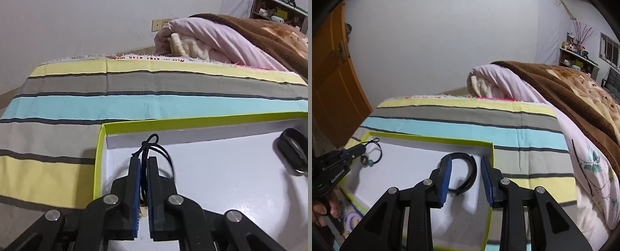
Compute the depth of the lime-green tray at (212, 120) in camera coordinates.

182 mm

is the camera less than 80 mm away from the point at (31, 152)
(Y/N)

N

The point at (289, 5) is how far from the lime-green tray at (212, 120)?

2395 mm

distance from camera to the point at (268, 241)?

50 mm

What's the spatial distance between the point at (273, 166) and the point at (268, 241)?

157 mm

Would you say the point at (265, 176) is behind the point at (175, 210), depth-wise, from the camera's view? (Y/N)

Y

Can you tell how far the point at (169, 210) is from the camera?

76 mm

